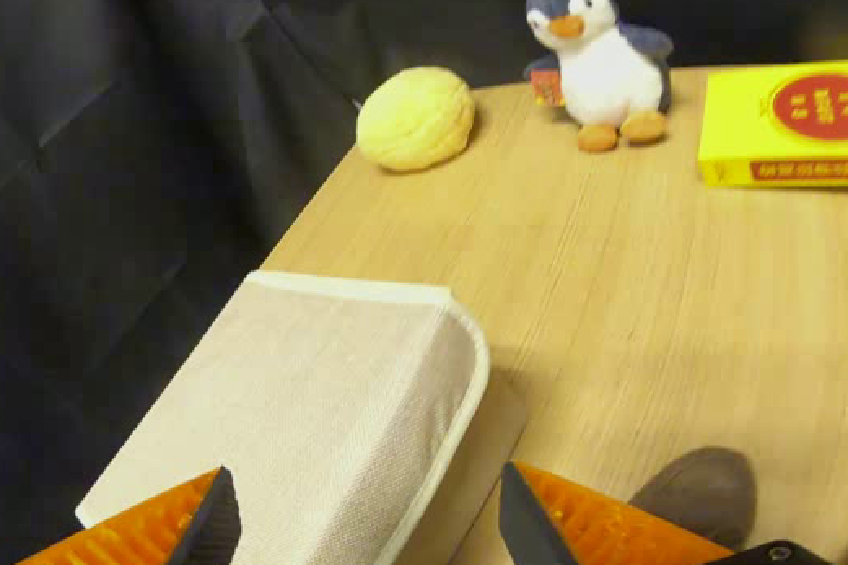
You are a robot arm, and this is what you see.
In the camera view, does sliding the yellow round plush ball at (415, 119) away from the penguin plush toy at (601, 62) mean moving it left or right? left
Reading the image from left to right, which do you come to first, the penguin plush toy at (601, 62) or the yellow round plush ball at (415, 119)? the yellow round plush ball
